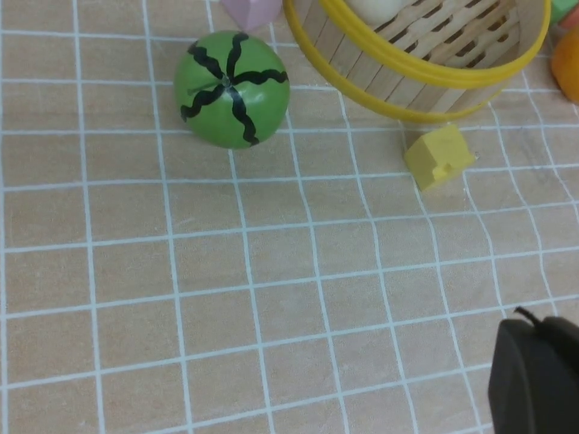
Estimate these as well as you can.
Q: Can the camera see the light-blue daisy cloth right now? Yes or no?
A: No
